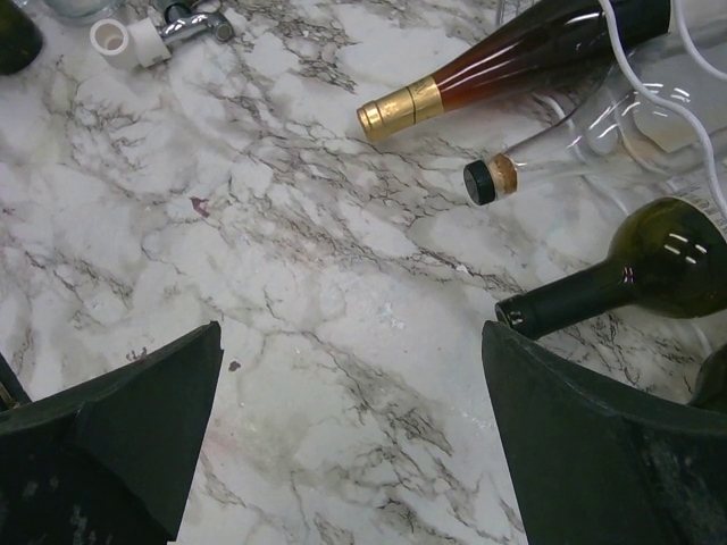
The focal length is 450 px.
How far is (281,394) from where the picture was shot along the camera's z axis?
327mm

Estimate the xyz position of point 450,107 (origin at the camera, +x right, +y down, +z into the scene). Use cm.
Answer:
(6.3, -12.8, 33.7)

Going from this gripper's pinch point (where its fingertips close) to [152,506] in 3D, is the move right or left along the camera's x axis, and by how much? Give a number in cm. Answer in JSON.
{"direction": "left", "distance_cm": 4.4}

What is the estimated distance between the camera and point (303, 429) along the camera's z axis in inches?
12.45

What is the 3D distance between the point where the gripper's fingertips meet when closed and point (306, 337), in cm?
19.4

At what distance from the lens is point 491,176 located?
277 millimetres

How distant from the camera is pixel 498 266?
1.079ft

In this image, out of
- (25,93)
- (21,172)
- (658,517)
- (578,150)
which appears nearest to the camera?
(658,517)

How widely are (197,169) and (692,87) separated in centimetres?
37.7

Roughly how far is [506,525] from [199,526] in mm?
208

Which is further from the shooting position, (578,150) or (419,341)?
(419,341)

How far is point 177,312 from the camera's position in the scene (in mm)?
361

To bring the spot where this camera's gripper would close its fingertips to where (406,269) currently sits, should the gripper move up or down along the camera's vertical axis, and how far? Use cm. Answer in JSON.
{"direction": "up", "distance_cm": 2.4}

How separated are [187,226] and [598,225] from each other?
13.03 inches

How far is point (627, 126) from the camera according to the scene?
325 mm

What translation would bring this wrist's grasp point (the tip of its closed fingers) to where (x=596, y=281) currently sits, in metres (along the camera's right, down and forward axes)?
(0.140, -0.016, 0.109)

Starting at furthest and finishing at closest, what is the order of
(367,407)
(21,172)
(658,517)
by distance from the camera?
(21,172), (367,407), (658,517)

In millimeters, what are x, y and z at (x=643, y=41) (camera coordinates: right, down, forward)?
(190, -161, 302)

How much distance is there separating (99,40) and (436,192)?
34.1 centimetres

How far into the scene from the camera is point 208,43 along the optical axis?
0.45m

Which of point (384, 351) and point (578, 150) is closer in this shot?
point (578, 150)

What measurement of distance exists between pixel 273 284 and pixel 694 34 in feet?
1.12

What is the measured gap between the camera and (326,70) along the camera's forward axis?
0.41 meters

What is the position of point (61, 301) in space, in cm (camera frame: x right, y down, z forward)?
(-26.6, 2.2, 38.4)

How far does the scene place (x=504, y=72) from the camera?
0.32 meters

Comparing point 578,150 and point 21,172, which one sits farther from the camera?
point 21,172

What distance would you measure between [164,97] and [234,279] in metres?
0.22
